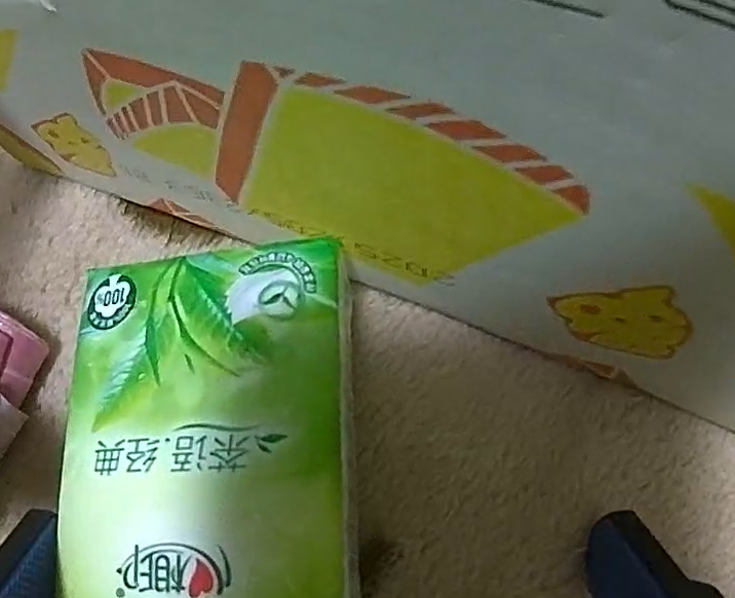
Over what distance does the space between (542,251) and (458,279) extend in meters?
0.025

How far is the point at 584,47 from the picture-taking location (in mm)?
55

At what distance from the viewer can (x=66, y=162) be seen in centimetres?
15.4

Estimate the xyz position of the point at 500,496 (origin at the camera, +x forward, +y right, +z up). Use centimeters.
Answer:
(11.8, 2.6, -3.8)

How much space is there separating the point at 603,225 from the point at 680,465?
2.56 inches

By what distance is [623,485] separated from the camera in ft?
0.378

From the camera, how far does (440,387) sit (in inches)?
5.11

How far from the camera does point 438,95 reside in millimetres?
72

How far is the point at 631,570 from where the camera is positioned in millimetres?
89

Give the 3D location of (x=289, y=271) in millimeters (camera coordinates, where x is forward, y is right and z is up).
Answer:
(115, -14, 5)

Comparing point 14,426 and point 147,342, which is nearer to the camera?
point 147,342

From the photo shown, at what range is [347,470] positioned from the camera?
10.2 cm

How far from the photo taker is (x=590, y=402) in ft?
0.407

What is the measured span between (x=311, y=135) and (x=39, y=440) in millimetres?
100

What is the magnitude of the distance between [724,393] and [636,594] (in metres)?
0.041

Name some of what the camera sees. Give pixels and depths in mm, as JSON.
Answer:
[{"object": "green tissue pack", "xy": [211, 447], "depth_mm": 100}, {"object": "cardboard box", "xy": [489, 87], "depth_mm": 67}]

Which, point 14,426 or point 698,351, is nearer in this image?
point 698,351

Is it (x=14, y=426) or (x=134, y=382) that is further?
(x=14, y=426)
